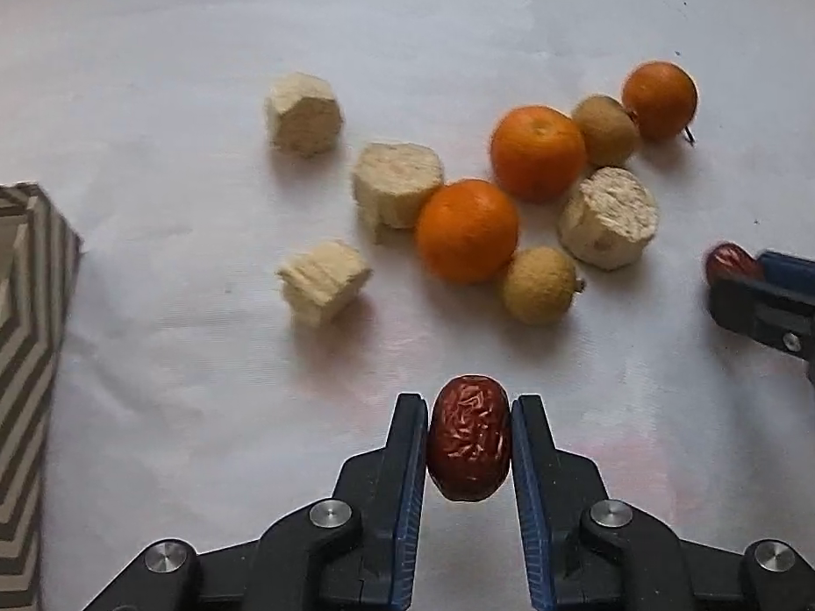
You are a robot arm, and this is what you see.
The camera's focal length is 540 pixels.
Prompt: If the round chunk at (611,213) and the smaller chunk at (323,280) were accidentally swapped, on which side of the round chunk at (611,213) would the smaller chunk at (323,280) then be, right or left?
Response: Right.

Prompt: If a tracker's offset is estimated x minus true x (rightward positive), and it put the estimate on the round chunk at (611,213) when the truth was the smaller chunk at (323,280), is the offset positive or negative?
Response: Positive.

